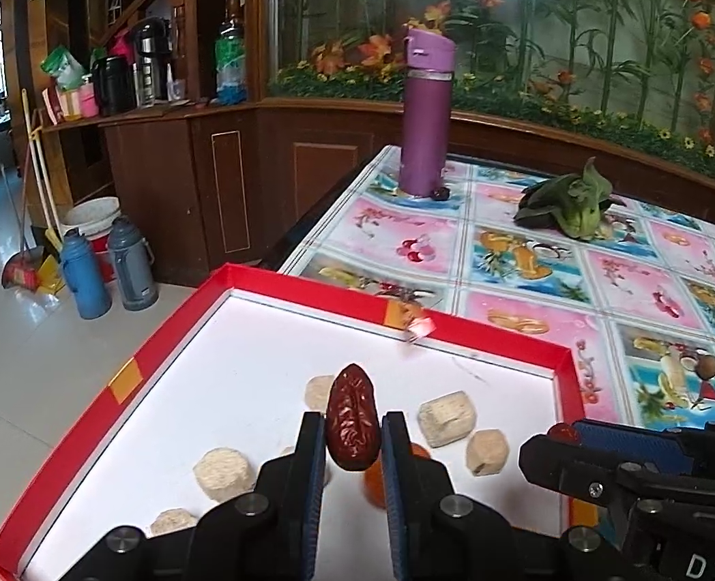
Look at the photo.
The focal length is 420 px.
depth of the red date at pixel x=353, y=427 - 10 centimetres
farther of point x=323, y=428 and point x=181, y=189 - Point x=181, y=189
camera depth of the red-rimmed white tray at pixel x=286, y=284 - 29 centimetres
dist point x=559, y=573 to the red date at pixel x=353, y=427 - 6 centimetres
